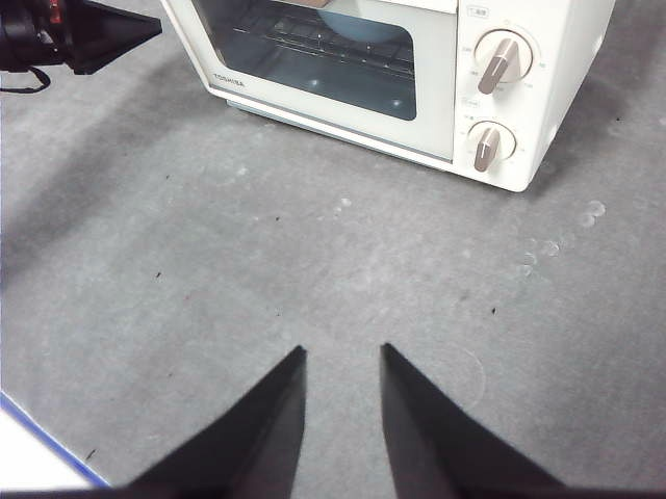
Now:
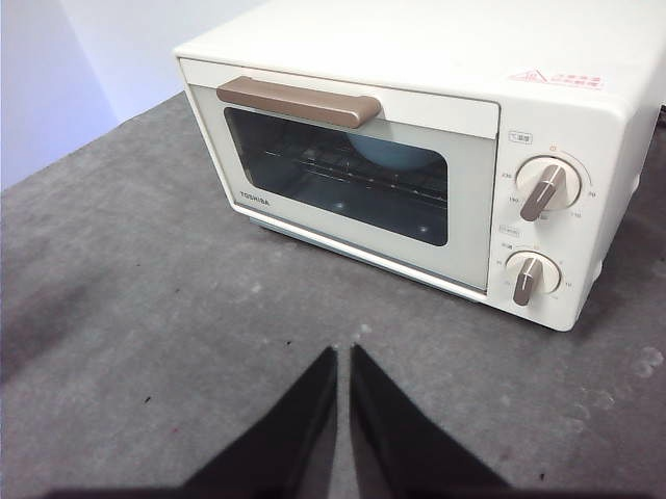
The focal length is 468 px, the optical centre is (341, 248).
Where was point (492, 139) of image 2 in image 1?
[453, 14]
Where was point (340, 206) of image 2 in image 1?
[315, 83]
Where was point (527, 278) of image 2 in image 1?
[485, 147]
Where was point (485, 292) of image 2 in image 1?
[451, 161]
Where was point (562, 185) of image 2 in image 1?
[515, 58]
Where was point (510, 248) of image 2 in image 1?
[472, 120]
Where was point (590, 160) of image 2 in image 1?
[540, 33]
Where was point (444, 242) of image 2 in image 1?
[413, 117]
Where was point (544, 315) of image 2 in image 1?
[502, 179]
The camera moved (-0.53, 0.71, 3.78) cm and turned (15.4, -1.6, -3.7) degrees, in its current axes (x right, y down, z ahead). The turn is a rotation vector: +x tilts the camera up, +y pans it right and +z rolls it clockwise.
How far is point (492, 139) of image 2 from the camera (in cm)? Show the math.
Same point in image 1: (453, 14)
Lens distortion: small
Corrected for the turn = (453, 14) rotated by (-15.4, 1.6, 3.7) degrees = (466, 162)
Disparity in x = 466 - 492 = -26 px
Pixels from centre = 466 - 341 = 125 px
Depth = (focal length * move right - pixels from centre * move ahead) / disparity = (468 * (-0.53) - 125 * 3.78) / (-26) = (-248.04 - 472.5) / (-26) = -720.54 / (-26) = 27.7 cm
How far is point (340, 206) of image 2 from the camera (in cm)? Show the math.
Same point in image 1: (315, 83)
Lens distortion: small
Corrected for the turn = (315, 83) rotated by (-15.4, 1.6, 3.7) degrees = (335, 214)
Disparity in y = 214 - 206 = 8 px, too small to triangulate
Depth ≈ 41.7 cm
